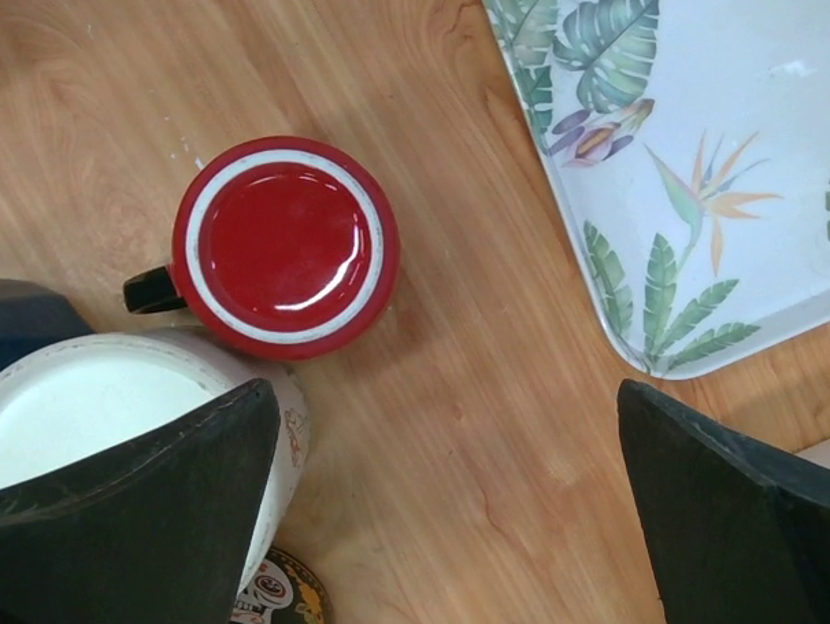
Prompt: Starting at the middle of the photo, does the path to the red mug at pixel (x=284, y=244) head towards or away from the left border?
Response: Towards

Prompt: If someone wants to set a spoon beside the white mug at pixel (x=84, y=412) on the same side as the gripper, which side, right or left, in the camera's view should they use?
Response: Right

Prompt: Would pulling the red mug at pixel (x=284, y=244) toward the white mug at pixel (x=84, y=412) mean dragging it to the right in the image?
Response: No

